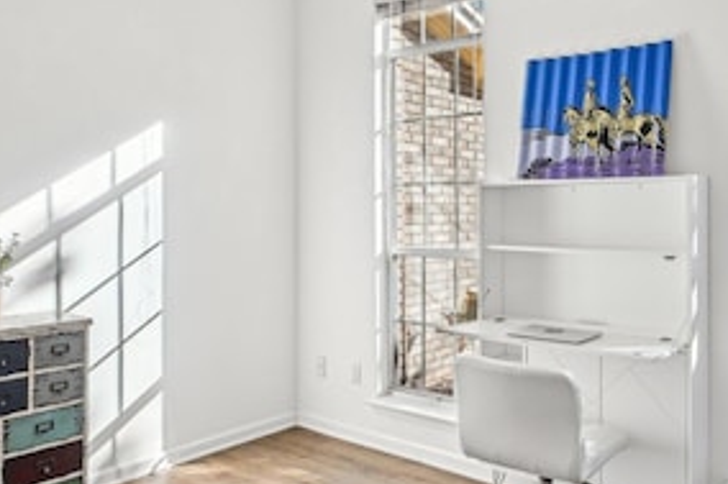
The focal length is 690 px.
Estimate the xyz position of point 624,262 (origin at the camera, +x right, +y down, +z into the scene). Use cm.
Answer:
(114, 9, 285)

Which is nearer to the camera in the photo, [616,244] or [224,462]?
[616,244]

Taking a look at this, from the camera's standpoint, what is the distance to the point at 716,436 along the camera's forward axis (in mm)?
2611

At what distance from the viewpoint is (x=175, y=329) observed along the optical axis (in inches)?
153

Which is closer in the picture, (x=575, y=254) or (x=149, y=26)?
(x=575, y=254)

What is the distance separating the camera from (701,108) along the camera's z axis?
2591mm

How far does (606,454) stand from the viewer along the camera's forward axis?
2.42m

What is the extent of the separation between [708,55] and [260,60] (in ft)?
8.50

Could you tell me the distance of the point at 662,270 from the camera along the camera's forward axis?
8.92ft

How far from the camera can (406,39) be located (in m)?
3.87

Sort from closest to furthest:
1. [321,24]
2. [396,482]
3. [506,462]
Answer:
[506,462] < [396,482] < [321,24]

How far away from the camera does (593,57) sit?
2893 millimetres

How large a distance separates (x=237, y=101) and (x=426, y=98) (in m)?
1.10

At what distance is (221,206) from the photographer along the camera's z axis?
4047 mm

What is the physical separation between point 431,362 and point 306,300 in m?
0.93

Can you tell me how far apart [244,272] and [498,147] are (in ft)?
5.62

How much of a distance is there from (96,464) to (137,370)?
468 mm

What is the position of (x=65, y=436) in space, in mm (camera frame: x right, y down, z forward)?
(-1195, 793, 3110)

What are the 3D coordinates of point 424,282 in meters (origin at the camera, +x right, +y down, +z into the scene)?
(0.37, 0.23, 3.90)

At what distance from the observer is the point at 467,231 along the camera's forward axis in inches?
145

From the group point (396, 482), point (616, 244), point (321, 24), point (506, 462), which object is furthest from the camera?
point (321, 24)

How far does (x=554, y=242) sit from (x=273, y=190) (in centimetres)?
188
